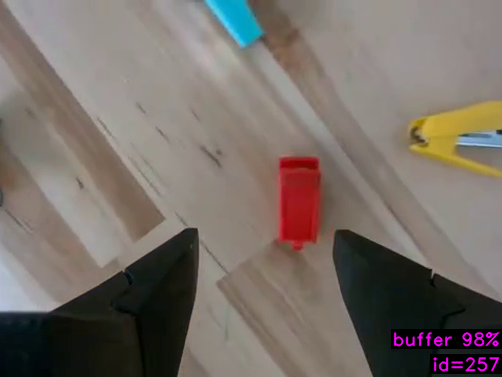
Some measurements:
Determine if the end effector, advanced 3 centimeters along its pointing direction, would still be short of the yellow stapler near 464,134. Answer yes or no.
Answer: yes
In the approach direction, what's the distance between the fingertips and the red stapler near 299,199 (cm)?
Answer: 4.0 centimeters ahead.
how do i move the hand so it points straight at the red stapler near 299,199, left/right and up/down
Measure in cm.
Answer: Approximately 1.5 centimeters right and 0.2 centimeters up.
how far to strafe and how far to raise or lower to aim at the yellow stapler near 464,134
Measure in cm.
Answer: Translate 8.2 centimeters right and 3.0 centimeters up.
